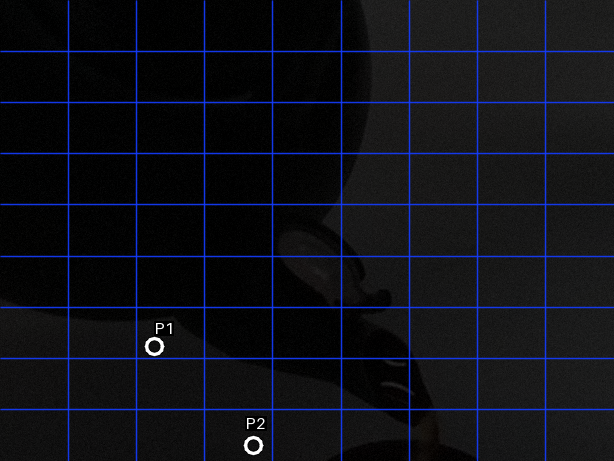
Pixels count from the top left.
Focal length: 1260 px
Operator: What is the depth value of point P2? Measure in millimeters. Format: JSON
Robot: {"estimate_mm": 343}
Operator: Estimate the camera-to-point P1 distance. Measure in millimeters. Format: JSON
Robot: {"estimate_mm": 381}
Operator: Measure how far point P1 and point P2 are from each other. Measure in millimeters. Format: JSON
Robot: {"estimate_mm": 54}
